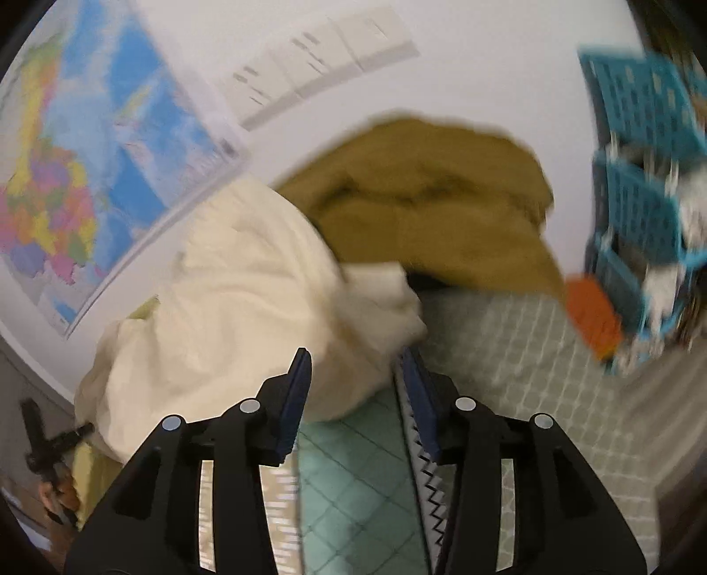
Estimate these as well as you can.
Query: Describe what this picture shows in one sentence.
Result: A black gripper points at a bed with a quilted cover and rumpled cream and brown cloths, with a colourful map and white electrical panels on the wall and blue baskets to the right.
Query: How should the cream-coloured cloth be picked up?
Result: Pinch a loose fold and lift gently.
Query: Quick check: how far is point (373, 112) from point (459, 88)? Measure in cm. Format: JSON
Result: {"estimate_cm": 11.0}
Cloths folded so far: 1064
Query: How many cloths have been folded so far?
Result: 1064 cloths
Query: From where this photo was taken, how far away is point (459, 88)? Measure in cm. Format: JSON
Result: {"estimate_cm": 23.8}
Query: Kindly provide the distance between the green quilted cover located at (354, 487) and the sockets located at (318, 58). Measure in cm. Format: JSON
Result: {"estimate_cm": 36.5}
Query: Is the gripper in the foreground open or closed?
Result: The gripper is open.
